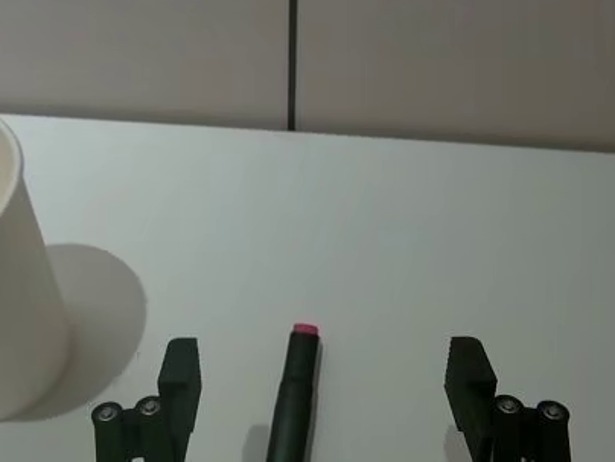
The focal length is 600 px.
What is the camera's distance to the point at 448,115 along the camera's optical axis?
0.35 meters

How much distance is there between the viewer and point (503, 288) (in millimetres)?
299

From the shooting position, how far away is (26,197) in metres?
0.19

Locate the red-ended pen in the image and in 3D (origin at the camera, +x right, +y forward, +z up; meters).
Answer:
[293, 398], at (-0.006, 0.244, -0.068)

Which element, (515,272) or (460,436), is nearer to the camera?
(460,436)

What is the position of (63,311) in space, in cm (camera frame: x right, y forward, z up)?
(-10.3, 24.8, -3.4)

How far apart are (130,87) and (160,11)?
0.195 ft

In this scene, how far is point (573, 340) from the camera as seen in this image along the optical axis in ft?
0.93

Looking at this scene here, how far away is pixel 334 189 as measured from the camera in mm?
337

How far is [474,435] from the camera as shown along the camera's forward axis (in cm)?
15.0

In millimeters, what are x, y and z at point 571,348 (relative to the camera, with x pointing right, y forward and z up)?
(122, 280, -54)

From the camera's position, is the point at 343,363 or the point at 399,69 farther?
the point at 399,69

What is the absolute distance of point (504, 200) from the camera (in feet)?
1.10

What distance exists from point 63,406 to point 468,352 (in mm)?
177

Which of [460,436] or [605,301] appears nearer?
[460,436]

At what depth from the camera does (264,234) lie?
315mm

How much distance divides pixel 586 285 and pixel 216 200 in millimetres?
196

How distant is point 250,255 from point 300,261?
0.085 ft
